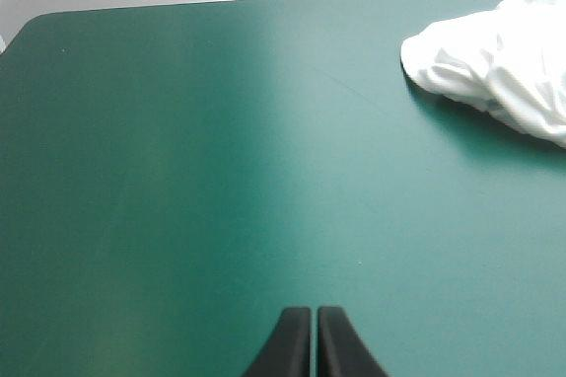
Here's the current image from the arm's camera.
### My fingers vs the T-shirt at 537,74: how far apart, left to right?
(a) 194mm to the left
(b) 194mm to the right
b

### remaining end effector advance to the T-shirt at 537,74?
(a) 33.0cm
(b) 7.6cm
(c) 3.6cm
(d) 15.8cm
a

